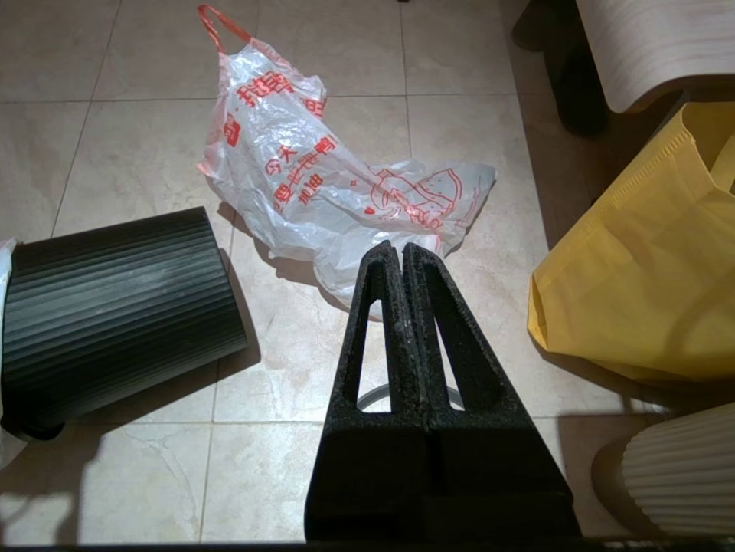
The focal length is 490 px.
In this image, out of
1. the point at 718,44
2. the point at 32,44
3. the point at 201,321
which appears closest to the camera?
the point at 718,44

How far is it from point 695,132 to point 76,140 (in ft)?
3.001

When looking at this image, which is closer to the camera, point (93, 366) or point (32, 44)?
point (93, 366)

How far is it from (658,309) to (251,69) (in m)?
0.555

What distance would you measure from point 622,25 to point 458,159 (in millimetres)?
375

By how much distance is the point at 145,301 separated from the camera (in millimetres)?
561

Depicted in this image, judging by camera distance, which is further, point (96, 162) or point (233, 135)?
point (96, 162)

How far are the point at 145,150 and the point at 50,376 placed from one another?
460mm

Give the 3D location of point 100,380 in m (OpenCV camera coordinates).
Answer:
(-0.302, 0.118, 0.557)

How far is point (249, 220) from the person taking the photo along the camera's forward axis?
69.4 cm

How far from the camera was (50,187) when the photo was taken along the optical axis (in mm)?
821

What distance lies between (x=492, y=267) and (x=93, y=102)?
30.09 inches

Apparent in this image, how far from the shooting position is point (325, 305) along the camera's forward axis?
0.747 meters

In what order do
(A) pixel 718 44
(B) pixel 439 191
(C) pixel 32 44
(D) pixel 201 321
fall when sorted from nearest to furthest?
(A) pixel 718 44 < (D) pixel 201 321 < (B) pixel 439 191 < (C) pixel 32 44

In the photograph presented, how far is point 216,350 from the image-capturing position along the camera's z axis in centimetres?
62.8

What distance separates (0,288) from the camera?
0.518 meters

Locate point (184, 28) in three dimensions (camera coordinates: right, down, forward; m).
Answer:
(-0.358, -0.483, 0.967)

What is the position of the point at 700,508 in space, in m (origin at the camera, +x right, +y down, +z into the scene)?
(0.314, 0.219, 0.466)

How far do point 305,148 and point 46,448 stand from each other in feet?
1.741

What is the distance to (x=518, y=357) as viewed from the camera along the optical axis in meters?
0.715

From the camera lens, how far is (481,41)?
95.9 cm

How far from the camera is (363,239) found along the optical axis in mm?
689
